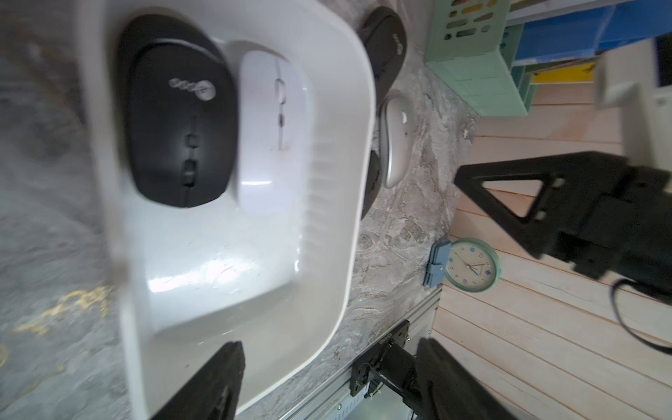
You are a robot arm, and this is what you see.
Question: Tell me whether the white mouse at (271, 86) is above or below the gripper axis in the wrist view, and how far. Use m.
Answer: up by 0.089

Question: Give me the depth of the white mouse at (271, 86). Use m.
Answer: 0.163

Question: What's the left-right separation from the fingertips to the black mouse at (178, 98) in m?
Answer: left by 0.079

Question: Could you work out how far sideways the hand must move to line up with the white mouse at (271, 86) in m?
Answer: left by 0.040

Question: If the end effector travels 0.2 m straight along where it's pointed, does it stop short of the black mouse at (178, 98)?
Answer: no

